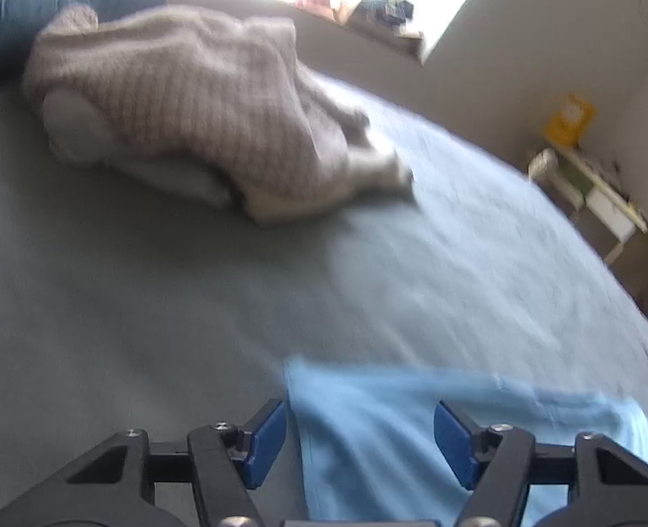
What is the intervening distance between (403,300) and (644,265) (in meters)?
1.809

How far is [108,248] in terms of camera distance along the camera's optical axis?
0.259 meters

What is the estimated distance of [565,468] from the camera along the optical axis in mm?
75

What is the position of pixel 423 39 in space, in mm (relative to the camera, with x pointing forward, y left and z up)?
(1669, -430, 1051)

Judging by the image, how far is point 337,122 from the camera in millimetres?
517

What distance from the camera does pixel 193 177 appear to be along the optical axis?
0.333m

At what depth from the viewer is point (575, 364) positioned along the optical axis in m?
0.424

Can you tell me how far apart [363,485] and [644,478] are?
161 mm

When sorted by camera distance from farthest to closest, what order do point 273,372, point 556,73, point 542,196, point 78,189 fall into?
point 556,73 → point 542,196 → point 78,189 → point 273,372

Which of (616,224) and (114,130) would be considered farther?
(616,224)

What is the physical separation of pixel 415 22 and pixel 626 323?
1720mm

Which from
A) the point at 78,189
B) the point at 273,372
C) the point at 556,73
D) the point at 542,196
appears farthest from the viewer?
the point at 556,73

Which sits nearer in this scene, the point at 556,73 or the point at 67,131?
the point at 67,131

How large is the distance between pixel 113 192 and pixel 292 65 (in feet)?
0.886

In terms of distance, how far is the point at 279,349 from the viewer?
0.848ft

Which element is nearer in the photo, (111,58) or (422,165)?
(111,58)

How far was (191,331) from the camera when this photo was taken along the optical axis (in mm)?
239

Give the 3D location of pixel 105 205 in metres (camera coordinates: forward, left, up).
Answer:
(0.288, 0.171, 0.049)

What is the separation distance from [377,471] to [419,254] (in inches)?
10.95

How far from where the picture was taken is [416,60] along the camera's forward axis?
1629mm

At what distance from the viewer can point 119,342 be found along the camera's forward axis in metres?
0.210

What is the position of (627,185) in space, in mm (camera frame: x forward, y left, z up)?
(1728, -1585, 471)

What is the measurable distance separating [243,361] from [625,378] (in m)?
0.557
